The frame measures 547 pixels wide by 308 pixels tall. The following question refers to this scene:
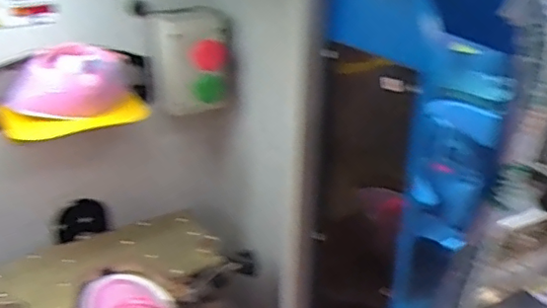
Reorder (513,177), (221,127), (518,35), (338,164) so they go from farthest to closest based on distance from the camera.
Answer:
(338,164) → (221,127) → (513,177) → (518,35)

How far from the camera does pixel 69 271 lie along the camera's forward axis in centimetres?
73.7

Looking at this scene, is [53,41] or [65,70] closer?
[65,70]

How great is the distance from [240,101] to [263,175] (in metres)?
0.143

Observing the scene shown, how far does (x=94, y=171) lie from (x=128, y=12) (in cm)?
23.3

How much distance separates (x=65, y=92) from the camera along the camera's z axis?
66.1cm

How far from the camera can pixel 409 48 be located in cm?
69.3

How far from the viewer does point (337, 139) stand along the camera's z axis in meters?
0.992

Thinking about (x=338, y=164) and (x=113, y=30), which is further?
(x=338, y=164)

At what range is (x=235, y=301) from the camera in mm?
801

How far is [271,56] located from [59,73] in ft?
0.847

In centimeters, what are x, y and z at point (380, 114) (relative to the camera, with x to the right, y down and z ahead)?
(17.7, -6.6, 96.8)

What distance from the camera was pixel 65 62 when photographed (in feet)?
2.129

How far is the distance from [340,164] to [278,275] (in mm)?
292

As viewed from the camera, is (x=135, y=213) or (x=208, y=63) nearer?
(x=208, y=63)

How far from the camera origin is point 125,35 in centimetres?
77.1

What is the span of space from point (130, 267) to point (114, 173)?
0.149 metres

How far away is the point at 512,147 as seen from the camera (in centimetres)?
58.5

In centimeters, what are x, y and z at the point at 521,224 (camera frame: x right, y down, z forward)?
(39.4, 11.2, 93.3)

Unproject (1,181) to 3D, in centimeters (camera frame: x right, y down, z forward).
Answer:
(-37.5, 3.7, 80.1)

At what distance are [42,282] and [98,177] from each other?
18.1 centimetres

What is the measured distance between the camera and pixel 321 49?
1.924ft

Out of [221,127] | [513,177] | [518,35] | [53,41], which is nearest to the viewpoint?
[518,35]
